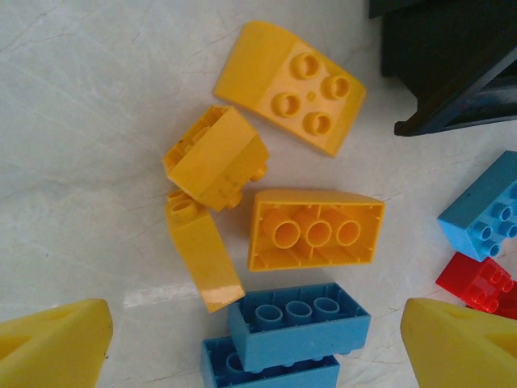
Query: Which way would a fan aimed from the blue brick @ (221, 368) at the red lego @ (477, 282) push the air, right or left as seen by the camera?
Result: right
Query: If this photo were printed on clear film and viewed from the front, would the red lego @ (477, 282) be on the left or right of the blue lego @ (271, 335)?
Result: right
